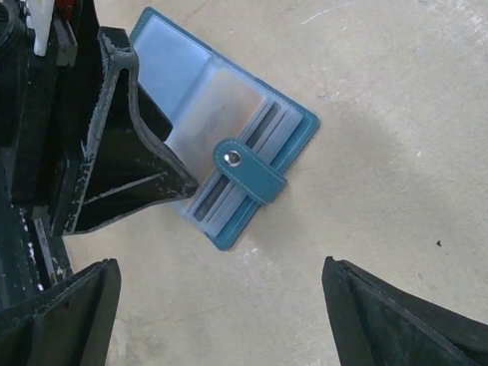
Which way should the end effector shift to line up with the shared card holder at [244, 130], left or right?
right

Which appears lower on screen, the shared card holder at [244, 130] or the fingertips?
the fingertips

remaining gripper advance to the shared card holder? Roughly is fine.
129 mm

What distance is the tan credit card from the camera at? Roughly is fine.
281 mm

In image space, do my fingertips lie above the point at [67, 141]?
no

